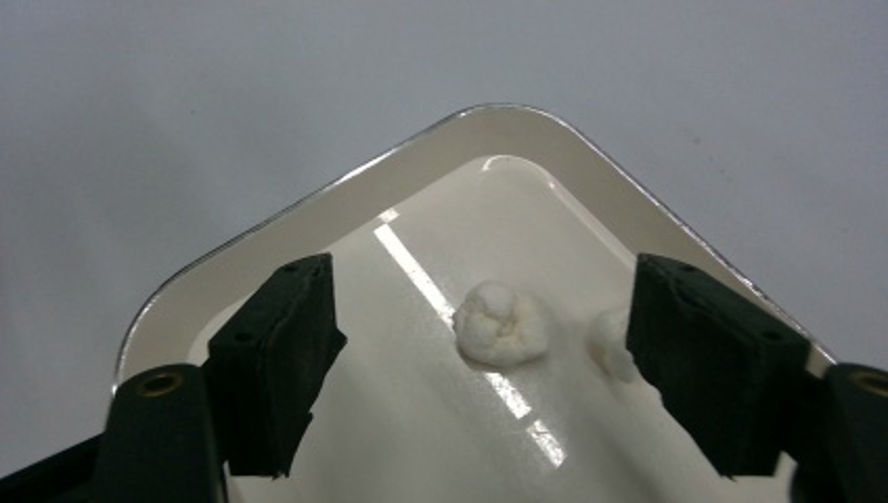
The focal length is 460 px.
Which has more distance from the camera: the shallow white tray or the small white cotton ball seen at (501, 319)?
the shallow white tray

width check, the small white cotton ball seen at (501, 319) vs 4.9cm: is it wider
no

